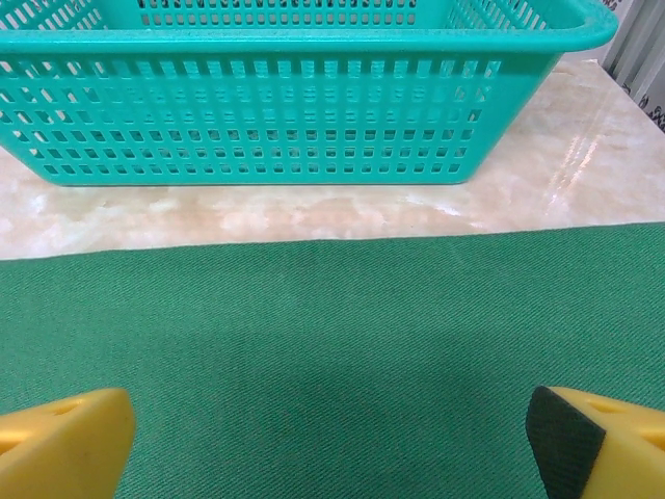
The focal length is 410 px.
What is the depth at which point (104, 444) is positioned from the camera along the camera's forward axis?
83 millimetres

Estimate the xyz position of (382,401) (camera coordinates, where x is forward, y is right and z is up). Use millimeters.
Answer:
(169, 21, -61)

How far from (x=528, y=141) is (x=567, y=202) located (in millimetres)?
67

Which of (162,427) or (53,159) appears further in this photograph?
(53,159)

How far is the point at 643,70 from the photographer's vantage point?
387 millimetres

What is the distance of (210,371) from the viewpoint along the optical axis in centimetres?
17.7

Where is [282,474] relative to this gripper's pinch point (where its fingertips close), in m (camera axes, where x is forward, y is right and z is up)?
(0.057, -0.019, -0.046)

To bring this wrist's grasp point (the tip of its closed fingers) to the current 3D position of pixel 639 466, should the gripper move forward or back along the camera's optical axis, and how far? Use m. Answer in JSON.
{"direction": "back", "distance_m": 0.031}

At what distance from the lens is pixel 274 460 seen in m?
0.154

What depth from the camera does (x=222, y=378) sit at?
0.175 metres

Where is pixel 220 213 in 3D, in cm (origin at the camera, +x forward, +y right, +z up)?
(24.8, -6.8, 2.4)

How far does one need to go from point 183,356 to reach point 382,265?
0.350 feet

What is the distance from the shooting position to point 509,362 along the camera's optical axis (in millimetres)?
181

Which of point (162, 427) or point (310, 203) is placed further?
point (310, 203)

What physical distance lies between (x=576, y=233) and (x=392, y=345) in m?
0.133

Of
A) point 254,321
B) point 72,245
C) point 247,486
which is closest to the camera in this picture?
point 247,486

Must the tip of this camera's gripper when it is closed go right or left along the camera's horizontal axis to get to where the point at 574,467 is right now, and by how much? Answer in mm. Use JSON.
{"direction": "right", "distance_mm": 46}

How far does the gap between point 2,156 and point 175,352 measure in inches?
8.88

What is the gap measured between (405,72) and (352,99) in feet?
0.097

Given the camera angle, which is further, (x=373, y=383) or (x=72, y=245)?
(x=72, y=245)

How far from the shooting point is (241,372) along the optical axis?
0.176m

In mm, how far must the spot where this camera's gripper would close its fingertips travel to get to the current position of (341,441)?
76

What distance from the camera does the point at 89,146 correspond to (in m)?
0.230

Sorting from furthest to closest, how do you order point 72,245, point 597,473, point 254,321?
1. point 72,245
2. point 254,321
3. point 597,473

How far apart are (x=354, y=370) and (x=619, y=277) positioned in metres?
0.150

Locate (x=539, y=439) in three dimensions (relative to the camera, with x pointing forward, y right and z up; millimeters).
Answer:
(91, 46, -41)

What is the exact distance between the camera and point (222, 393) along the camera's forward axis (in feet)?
0.560
